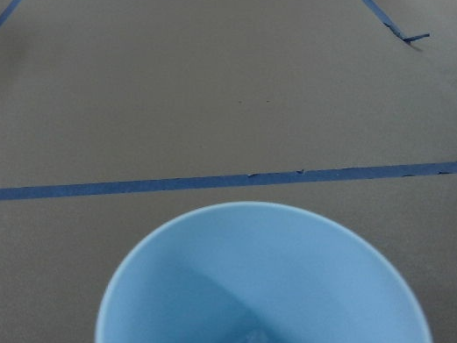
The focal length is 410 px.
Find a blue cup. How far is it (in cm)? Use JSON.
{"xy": [236, 279], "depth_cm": 15.6}
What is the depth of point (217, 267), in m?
0.151
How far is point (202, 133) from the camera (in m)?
0.286
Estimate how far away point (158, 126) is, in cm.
29.3
